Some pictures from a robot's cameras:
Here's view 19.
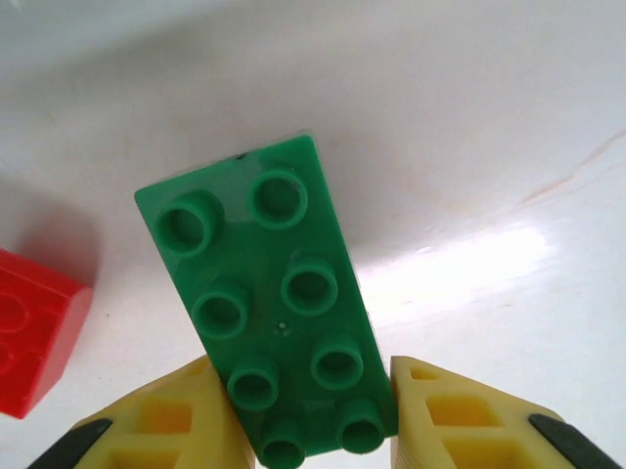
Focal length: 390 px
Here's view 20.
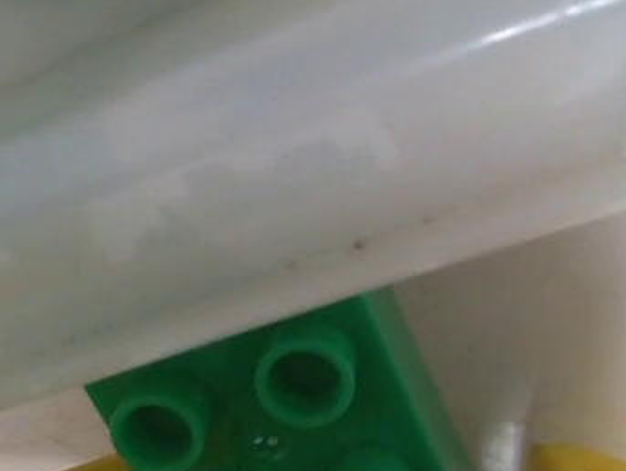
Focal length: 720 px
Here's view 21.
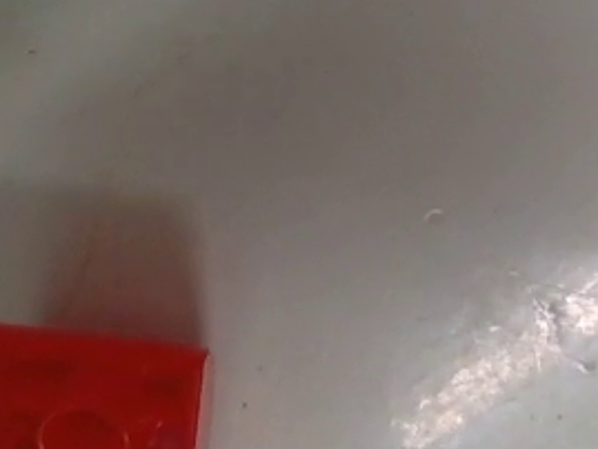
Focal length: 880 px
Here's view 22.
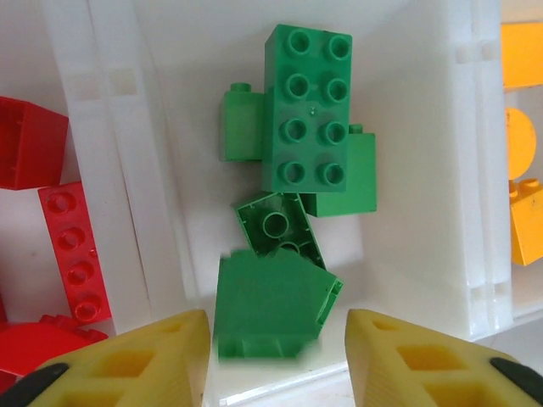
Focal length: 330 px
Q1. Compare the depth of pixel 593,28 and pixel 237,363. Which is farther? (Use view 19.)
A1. pixel 593,28

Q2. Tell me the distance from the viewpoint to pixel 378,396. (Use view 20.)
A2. roughly 7.2 centimetres

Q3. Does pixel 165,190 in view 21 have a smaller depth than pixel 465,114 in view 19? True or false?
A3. false

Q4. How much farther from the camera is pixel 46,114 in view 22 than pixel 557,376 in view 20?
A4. 4.0 centimetres

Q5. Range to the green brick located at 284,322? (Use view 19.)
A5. roughly 7.1 centimetres

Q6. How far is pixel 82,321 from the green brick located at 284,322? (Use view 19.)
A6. roughly 8.8 centimetres

